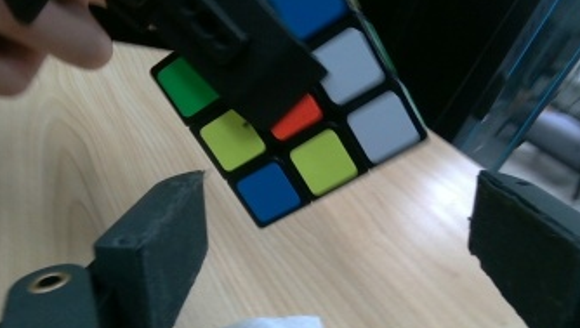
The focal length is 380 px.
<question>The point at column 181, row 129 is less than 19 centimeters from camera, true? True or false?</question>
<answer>False</answer>
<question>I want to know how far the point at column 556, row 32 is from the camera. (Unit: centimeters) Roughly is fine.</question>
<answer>It's roughly 140 centimeters from the lens.</answer>
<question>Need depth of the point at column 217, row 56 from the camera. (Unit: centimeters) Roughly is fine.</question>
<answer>Close to 8 centimeters.</answer>
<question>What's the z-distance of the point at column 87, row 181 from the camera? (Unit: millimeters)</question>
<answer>The depth is 226 millimeters.</answer>
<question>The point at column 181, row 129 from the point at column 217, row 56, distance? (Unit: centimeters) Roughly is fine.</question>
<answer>I get 24 centimeters.</answer>
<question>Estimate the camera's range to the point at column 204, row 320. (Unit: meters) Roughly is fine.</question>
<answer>I'd estimate 0.17 meters.</answer>
